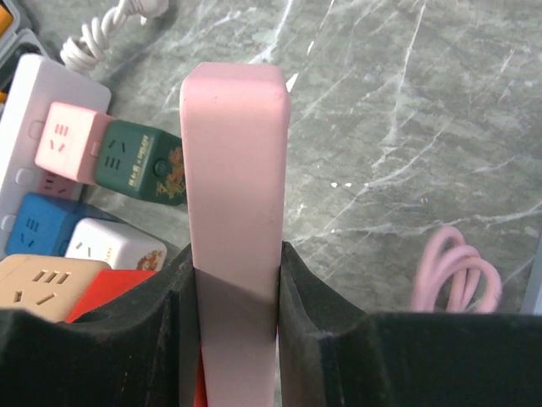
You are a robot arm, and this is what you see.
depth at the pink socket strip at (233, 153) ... 9.5 centimetres
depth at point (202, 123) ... 9.1 centimetres
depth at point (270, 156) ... 9.5 centimetres
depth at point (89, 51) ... 32.6 centimetres
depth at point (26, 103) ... 29.3 centimetres
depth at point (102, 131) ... 29.2 centimetres
